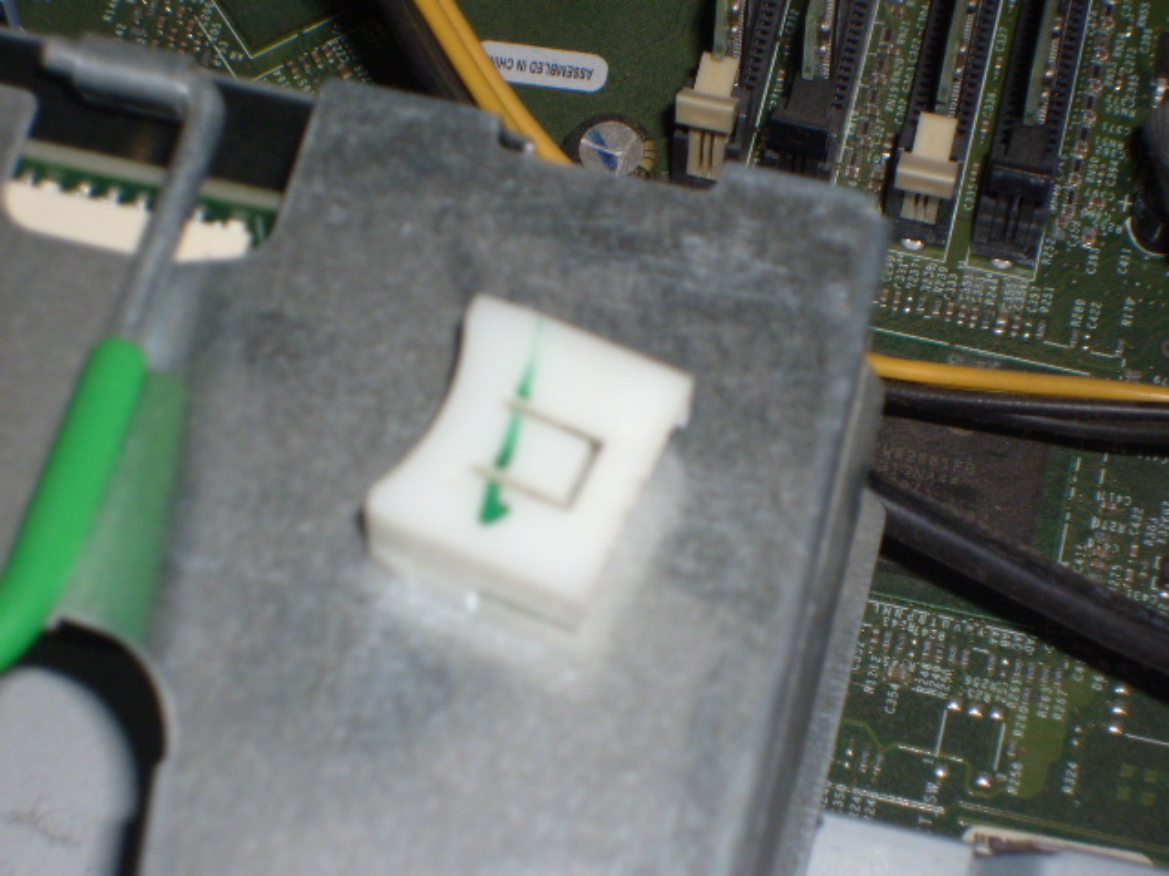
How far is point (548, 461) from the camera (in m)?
0.280
